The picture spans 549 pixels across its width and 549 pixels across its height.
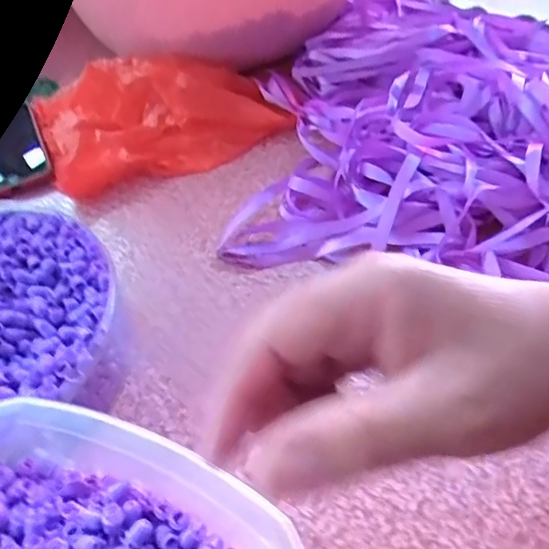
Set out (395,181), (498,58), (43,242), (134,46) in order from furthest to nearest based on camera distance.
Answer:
(134,46), (498,58), (395,181), (43,242)

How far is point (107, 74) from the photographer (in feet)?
1.72

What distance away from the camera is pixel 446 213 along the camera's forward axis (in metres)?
0.38

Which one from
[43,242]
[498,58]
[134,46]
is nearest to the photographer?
[43,242]

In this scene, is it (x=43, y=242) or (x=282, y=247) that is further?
(x=282, y=247)

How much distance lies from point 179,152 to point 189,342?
0.21 meters

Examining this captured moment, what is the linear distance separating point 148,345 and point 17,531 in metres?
0.14

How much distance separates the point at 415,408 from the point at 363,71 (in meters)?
0.45

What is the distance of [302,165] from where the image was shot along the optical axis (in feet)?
1.55

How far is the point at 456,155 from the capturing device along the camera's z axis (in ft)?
1.30

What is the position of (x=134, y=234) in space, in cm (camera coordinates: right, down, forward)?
(-11.3, -3.3, 43.2)

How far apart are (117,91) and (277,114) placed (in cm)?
16.2

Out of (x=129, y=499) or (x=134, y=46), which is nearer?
(x=129, y=499)

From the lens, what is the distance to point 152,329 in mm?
366

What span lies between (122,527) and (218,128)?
0.34 meters

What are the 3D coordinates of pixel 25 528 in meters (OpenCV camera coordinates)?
(-0.107, 0.110, 0.230)

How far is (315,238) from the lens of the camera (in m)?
0.40

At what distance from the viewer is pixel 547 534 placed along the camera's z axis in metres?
0.27

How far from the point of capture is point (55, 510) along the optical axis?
0.773 ft

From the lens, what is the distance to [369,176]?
15.91 inches

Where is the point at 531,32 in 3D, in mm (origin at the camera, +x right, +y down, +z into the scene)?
(254, -239, 526)

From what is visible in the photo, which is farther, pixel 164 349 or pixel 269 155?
pixel 269 155

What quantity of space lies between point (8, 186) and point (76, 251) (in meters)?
0.18
